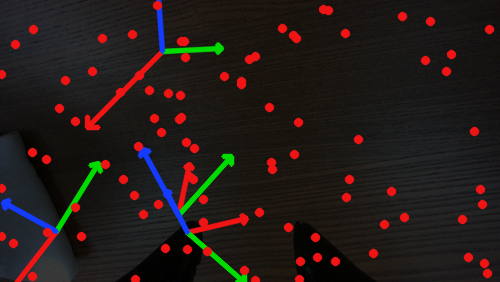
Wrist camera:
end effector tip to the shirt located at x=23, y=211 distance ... 25 cm
